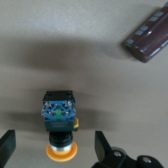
Q: Up or down from the gripper's aim in the wrist cam: how far to the glossy maroon cylindrical capacitor at 151,36? In centimetres, please. Tell me briefly.
A: Around 10.7 centimeters up, I think.
Q: Identify whether the glossy maroon cylindrical capacitor at 151,36 is left or right of the gripper in the image. Tell me briefly.
A: Going by the photo, right.
Q: Relative to the gripper's current aim, how far over and up or down is the yellow button at 58,127? In centimetres, please. Tell me briefly.
A: Roughly 0.3 centimeters to the right and 1.3 centimeters up.
Q: Need depth of the glossy maroon cylindrical capacitor at 151,36 from the camera. In centimetres, please. Tell me briefly.
A: The glossy maroon cylindrical capacitor at 151,36 sits about 12.2 centimeters away.
